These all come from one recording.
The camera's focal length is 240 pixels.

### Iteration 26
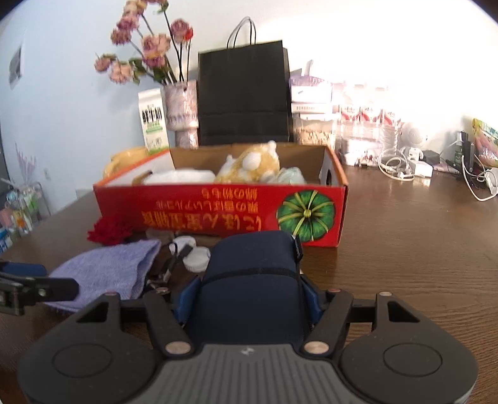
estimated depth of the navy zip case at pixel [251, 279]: 11.5 centimeters
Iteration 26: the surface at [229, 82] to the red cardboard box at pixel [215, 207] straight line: 47.1 centimeters

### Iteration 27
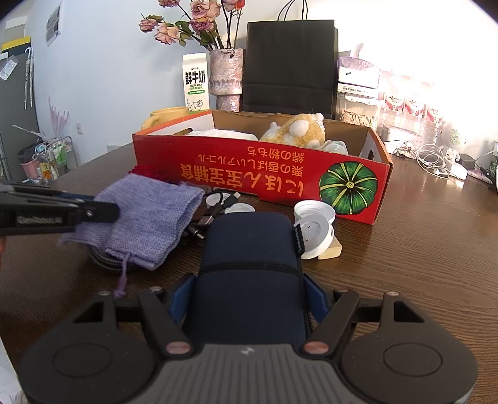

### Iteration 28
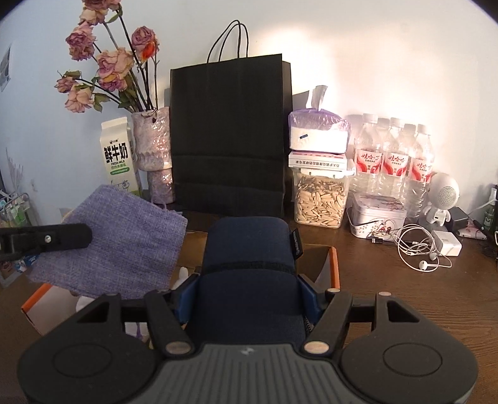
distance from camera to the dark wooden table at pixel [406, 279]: 29.2 centimeters
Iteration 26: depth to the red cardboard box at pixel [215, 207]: 24.7 centimeters
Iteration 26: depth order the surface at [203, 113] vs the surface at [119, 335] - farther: the surface at [203, 113]
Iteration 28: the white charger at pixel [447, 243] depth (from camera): 32.3 centimeters
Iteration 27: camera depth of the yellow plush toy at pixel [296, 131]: 26.9 centimeters
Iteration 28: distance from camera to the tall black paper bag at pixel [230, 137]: 44.5 centimeters
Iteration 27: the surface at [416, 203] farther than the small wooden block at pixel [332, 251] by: 9.5 centimeters
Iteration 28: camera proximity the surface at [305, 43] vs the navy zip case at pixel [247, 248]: the navy zip case at pixel [247, 248]
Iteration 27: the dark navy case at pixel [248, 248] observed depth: 13.8 centimeters
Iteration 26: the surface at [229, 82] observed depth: 58.1 centimeters
